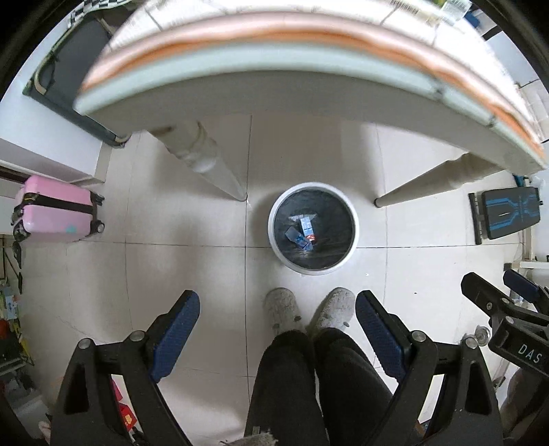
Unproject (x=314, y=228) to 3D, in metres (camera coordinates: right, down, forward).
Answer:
(0.138, -0.016, 0.749)

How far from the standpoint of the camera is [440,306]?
0.792 metres

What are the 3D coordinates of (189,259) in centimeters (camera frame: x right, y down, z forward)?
(-34.5, 10.6, 79.6)

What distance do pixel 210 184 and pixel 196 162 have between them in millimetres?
499

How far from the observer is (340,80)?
11.8cm

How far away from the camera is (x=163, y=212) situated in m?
0.805

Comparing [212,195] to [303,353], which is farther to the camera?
[212,195]

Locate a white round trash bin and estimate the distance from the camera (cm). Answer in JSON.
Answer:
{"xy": [353, 220], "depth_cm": 54.6}

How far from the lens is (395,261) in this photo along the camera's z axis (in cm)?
80.3

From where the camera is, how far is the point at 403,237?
2.652ft

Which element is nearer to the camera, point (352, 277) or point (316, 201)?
point (316, 201)

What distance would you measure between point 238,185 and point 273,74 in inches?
20.32

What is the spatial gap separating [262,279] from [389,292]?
1.809 ft

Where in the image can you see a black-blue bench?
(508, 213)

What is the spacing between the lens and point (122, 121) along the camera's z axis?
0.149 meters

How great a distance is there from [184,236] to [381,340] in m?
0.835

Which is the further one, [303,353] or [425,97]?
[303,353]

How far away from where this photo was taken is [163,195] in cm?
80.9

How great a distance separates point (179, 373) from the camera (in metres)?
0.771

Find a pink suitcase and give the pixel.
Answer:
(55, 209)
